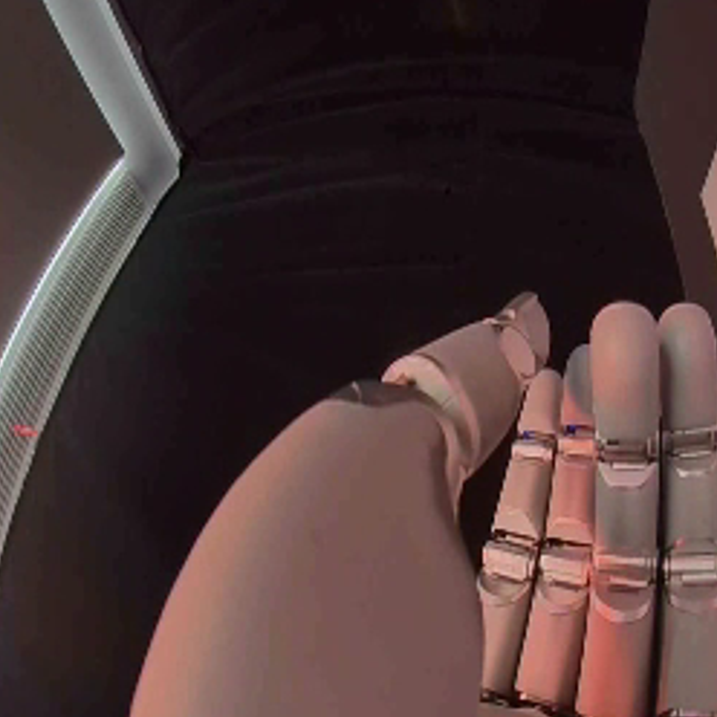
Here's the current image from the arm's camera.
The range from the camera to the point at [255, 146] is 1437 millimetres.
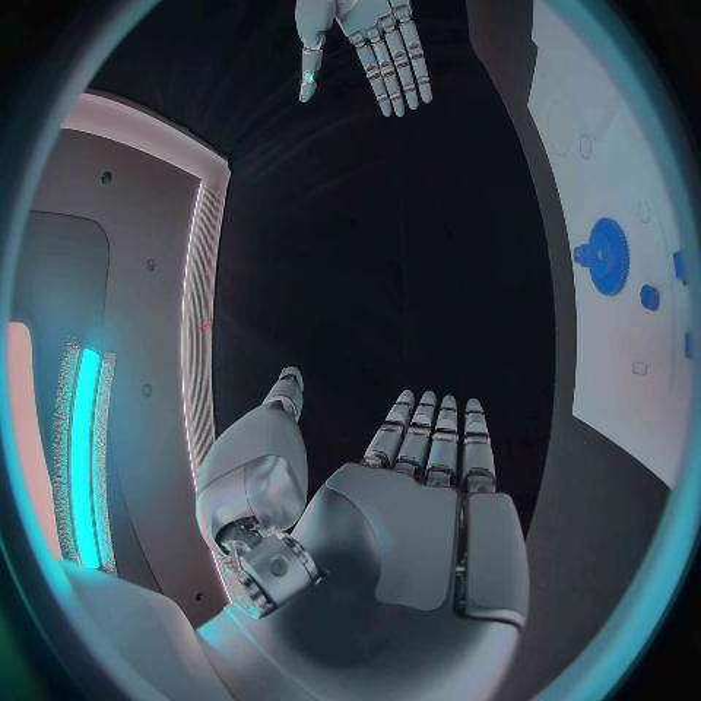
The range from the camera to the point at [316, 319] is 778 millimetres.
